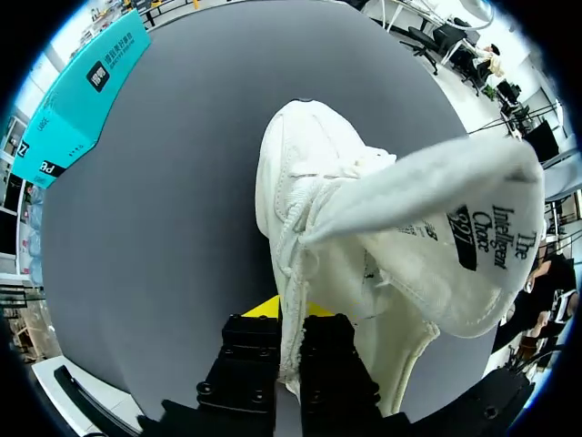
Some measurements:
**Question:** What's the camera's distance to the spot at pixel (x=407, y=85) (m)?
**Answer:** 0.227

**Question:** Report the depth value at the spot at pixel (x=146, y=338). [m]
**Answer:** 0.145

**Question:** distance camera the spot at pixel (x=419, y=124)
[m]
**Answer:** 0.210

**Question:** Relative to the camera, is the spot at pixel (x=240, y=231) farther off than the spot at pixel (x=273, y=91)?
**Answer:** no

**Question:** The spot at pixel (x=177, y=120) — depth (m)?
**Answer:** 0.188

